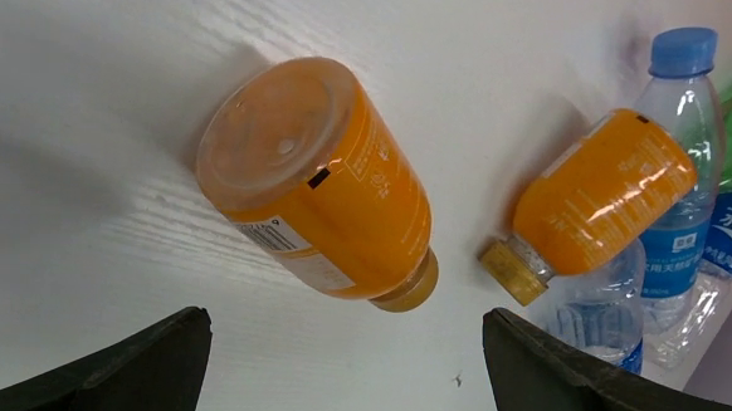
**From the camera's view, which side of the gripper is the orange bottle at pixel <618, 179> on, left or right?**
Right

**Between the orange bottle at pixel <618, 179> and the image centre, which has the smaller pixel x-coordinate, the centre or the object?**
The centre

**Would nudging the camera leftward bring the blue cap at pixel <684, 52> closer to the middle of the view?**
No

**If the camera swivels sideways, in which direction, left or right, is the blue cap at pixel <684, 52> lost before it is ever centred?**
Left

